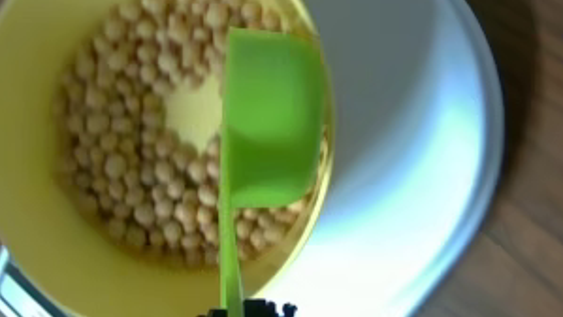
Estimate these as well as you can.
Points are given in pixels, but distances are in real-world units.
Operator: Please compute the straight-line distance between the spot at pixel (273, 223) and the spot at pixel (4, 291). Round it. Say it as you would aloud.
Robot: Sixteen centimetres
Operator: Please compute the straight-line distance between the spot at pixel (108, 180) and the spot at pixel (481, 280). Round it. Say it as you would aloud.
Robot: Fourteen centimetres
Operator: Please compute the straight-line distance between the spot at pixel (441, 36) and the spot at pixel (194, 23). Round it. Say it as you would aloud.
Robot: Eight centimetres
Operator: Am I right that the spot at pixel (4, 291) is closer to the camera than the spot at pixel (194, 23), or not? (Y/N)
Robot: N
